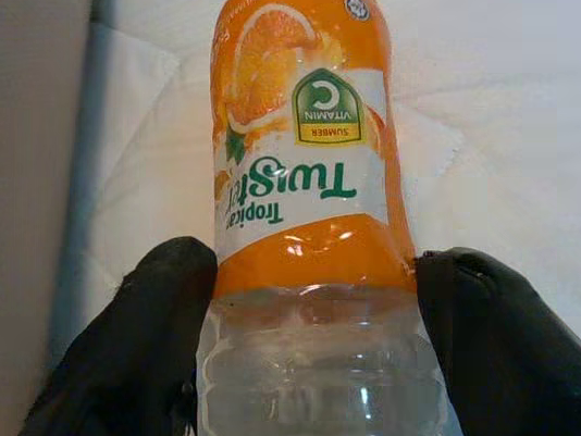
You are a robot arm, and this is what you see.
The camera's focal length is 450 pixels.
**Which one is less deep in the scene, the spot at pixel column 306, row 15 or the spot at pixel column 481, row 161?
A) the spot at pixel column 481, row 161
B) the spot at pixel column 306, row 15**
B

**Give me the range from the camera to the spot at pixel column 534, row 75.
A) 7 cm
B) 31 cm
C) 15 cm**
C

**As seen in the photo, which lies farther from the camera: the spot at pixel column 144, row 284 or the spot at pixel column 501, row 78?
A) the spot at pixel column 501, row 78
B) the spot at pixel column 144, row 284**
A

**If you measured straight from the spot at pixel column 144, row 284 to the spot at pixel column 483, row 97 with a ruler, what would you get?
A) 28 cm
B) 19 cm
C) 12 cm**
C

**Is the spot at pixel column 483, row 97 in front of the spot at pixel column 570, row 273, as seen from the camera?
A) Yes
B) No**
B

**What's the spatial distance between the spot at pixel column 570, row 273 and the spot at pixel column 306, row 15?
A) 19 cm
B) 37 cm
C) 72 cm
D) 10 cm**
D

